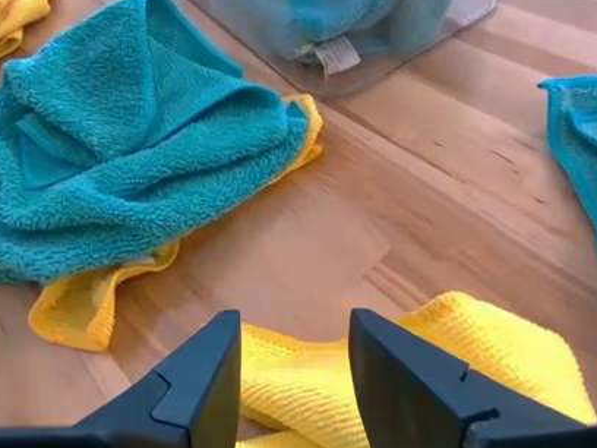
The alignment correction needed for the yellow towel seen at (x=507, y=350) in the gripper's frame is 66mm to the right and 23mm down.
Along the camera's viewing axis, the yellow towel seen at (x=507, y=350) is 143mm out.
